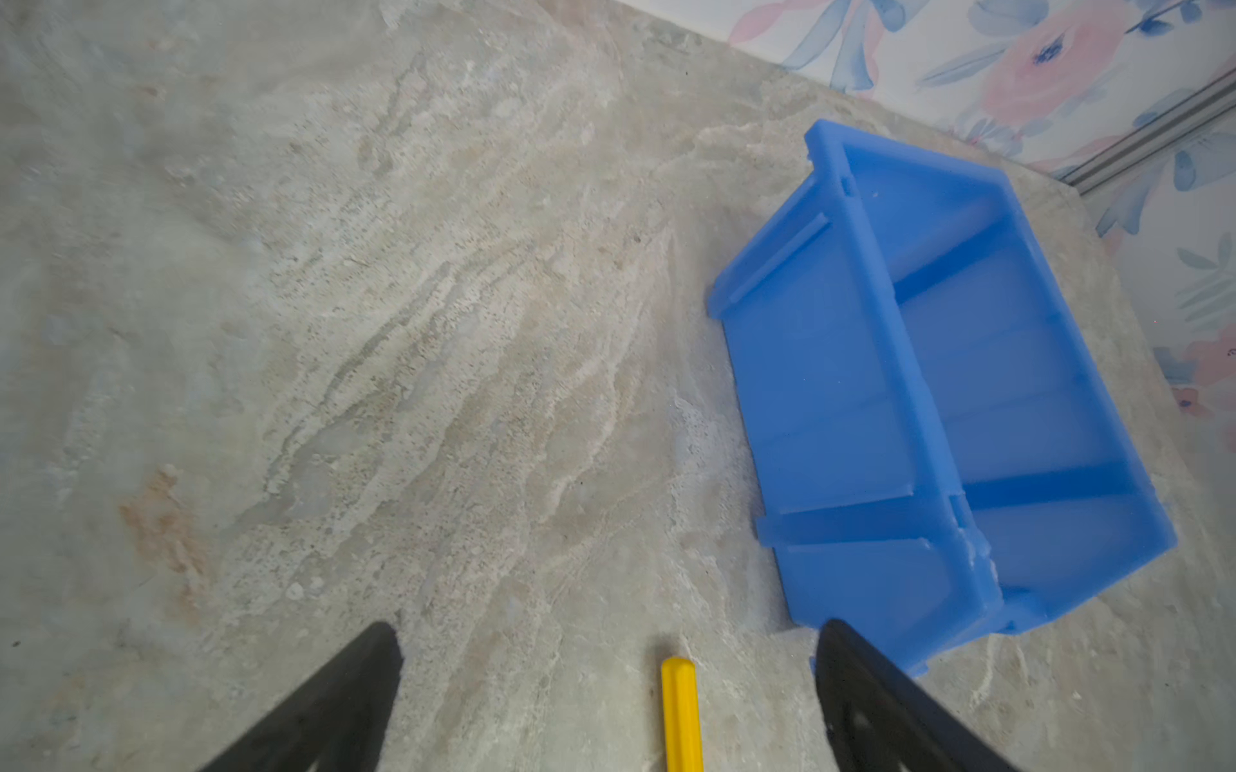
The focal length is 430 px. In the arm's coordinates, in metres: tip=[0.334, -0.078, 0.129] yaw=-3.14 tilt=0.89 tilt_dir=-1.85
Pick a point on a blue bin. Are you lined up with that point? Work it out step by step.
Blue bin: at (955, 484)
Going straight down, the gripper lands at: (521, 608)
Gap right in the picture: about 0.136 m
Gap up in the picture: about 0.041 m
Picture right, in the arm's axes = (cos(yaw), sin(yaw)) = (cos(-3.14), sin(-3.14)) = (-1.000, -0.002)
Picture up, in the arm's axes = (-sin(yaw), cos(yaw)) = (0.002, -1.000)
Move = gap right * picture right + gap up * picture up = 0.136 * (-1.000, -0.002) + 0.041 * (0.002, -1.000) = (-0.136, -0.041) m
Target = tip + move = (0.334, -0.078) + (-0.136, -0.041) = (0.198, -0.119) m
Length of the move = sqrt((-0.136)^2 + (-0.041)^2) = 0.142 m
Lined up (within 0.02 m)? 0.142 >= 0.02, so no
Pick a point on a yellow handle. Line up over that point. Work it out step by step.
Yellow handle: at (684, 746)
Going straight down, the gripper lands at: (521, 608)
Gap right in the picture: about 0.076 m
Gap up in the picture: about -0.054 m
Picture right, in the arm's axes = (cos(yaw), sin(yaw)) = (cos(-3.14), sin(-3.14)) = (-1.000, -0.002)
Picture up, in the arm's axes = (-sin(yaw), cos(yaw)) = (0.002, -1.000)
Move = gap right * picture right + gap up * picture up = 0.076 * (-1.000, -0.002) + (-0.054) * (0.002, -1.000) = (-0.076, 0.054) m
Target = tip + move = (0.334, -0.078) + (-0.076, 0.054) = (0.258, -0.024) m
Length of the move = sqrt((-0.076)^2 + 0.054^2) = 0.093 m
Lined up to begin with (within 0.02 m)? 0.093 >= 0.02, so no
